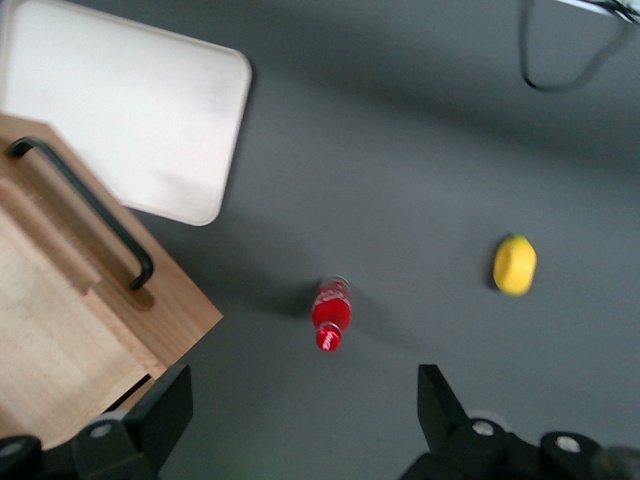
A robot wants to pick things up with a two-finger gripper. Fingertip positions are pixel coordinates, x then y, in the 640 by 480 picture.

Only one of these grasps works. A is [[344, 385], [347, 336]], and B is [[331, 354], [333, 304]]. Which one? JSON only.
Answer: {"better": "B", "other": "finger_hits_object"}

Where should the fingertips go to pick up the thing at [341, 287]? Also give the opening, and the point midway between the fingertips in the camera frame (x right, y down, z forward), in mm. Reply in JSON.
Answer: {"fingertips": [[305, 330], [352, 323]], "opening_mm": 58, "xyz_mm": [5, 104, 466]}

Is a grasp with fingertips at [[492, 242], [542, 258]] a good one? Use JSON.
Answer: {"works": true}

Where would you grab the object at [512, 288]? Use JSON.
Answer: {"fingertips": [[486, 259], [537, 275]]}

